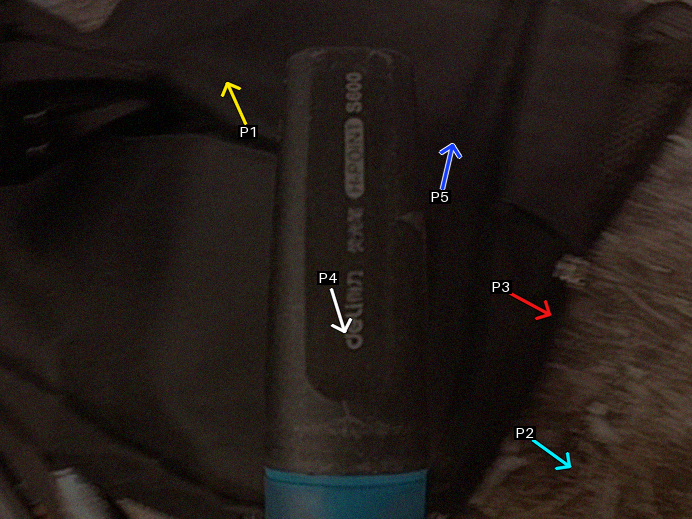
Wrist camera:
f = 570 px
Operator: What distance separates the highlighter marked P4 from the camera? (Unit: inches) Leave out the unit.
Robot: 3.3
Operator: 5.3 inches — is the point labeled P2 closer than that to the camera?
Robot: no
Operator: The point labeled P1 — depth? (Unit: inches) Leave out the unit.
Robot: 8.7
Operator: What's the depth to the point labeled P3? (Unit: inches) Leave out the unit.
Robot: 7.8
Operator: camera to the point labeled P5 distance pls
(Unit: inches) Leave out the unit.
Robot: 8.1
